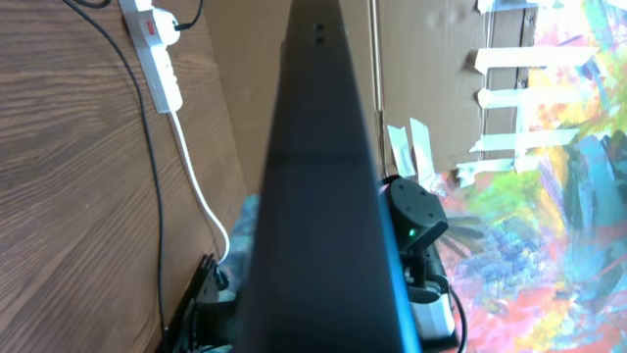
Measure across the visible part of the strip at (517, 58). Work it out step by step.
Actual span ≈ 34.6 cm
Opposite edges: (475, 62), (596, 52)
Apparent span = sqrt((596 - 475)^2 + (62 - 52)^2) = 121 px
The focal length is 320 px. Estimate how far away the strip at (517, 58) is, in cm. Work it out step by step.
Distance from the camera = focal length * actual span / apparent span = 320 * 34.6 / 121 = 91.5 cm
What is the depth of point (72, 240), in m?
0.321
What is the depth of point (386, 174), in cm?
102.9
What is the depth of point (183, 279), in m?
0.538
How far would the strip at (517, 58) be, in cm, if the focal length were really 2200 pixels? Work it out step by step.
Distance from the camera = focal length * actual span / apparent span = 2200 * 34.6 / 121 = 629.1 cm
